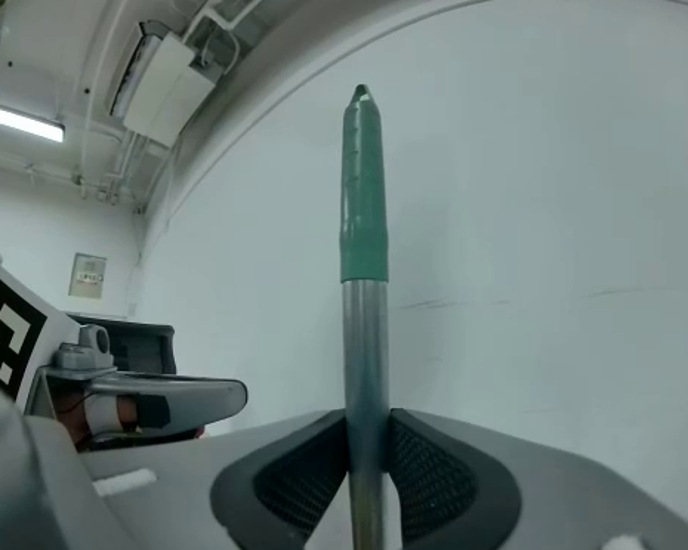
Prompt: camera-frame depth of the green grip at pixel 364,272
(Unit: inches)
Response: About 3.8 in.

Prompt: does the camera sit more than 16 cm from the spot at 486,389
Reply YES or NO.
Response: YES.

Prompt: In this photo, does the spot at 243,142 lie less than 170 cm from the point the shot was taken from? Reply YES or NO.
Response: YES.

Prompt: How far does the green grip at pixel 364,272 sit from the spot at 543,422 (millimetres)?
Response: About 349 mm.

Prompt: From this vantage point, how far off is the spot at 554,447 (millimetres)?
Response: About 175 mm.

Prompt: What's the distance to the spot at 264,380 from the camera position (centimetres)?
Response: About 56.0 cm.

